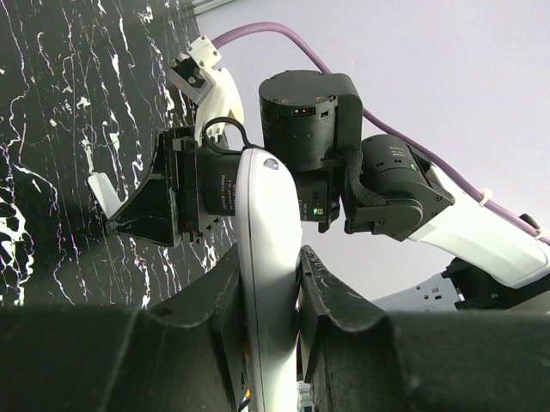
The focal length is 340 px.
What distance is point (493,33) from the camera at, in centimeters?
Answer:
72.7 cm
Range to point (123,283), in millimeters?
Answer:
321 mm
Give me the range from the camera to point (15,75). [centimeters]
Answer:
26.0 cm
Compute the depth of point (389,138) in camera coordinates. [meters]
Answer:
0.291 m
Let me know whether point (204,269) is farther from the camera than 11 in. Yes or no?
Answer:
yes
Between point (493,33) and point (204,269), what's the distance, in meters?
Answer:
0.789 m
